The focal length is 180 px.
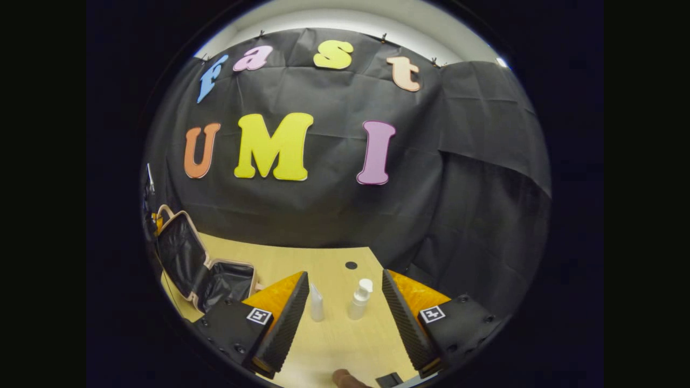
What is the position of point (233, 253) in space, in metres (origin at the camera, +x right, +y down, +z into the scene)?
(-0.509, 0.227, 0.692)

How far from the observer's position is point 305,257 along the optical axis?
0.777m

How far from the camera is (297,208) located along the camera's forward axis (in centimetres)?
76.7

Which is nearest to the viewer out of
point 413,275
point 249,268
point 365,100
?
point 249,268

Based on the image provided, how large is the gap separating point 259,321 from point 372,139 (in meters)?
0.795

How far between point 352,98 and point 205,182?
0.817 metres

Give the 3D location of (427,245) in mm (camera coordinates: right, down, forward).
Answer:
(530, 246, 983)

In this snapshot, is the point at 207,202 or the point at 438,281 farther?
the point at 438,281

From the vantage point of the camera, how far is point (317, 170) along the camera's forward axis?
726 millimetres

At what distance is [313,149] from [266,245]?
563 millimetres

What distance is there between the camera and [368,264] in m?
0.781

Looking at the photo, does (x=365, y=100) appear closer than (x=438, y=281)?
Yes

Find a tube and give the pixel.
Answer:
(316, 303)

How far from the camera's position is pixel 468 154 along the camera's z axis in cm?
68.1

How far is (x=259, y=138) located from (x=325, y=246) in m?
0.654

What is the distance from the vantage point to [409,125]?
28.78 inches

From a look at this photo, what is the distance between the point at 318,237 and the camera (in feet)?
2.777

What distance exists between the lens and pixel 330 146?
701 millimetres
